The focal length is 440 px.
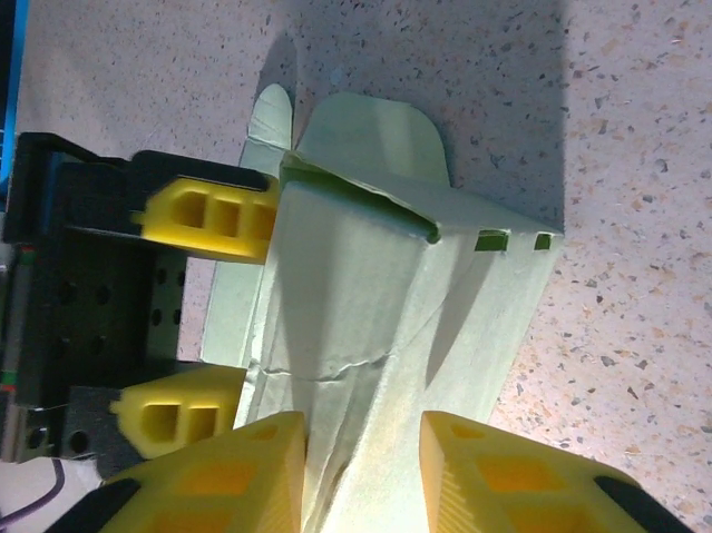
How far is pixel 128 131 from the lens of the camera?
341 millimetres

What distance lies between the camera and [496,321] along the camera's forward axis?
0.124m

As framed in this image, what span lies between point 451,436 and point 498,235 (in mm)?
46

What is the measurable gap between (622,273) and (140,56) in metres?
0.346

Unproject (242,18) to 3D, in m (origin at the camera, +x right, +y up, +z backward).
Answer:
(-0.066, 0.144, -0.253)

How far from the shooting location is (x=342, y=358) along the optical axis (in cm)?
8.6

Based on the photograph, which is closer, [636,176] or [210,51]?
[636,176]

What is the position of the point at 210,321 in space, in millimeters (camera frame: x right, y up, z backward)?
(-95, -35, -282)

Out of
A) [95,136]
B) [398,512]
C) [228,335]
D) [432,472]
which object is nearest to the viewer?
[432,472]

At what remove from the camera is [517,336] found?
15.3 cm

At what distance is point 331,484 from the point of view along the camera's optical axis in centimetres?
8.8

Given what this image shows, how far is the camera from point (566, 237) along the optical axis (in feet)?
0.499

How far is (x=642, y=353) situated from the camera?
0.139m

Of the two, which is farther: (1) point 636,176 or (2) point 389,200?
(1) point 636,176

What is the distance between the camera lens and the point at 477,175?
17.1cm

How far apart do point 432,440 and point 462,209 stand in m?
0.052

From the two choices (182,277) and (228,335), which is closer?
(182,277)

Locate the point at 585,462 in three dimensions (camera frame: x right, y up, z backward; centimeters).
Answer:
(3.5, -3.0, -6.6)

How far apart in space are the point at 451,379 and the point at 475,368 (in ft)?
0.055

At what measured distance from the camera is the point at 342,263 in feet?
0.277

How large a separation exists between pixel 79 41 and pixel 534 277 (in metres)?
0.445

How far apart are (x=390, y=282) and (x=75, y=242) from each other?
3.94 inches

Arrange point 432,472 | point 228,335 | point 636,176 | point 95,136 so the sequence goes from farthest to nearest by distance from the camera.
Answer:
point 95,136 > point 228,335 > point 636,176 > point 432,472
